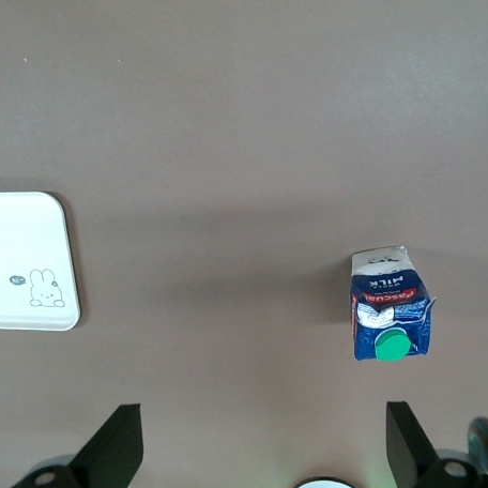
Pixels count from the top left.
gripper advance to level with the milk at pixel (391, 318) - 21.7cm
side offset the milk at pixel (391, 318) - right by 10.5cm
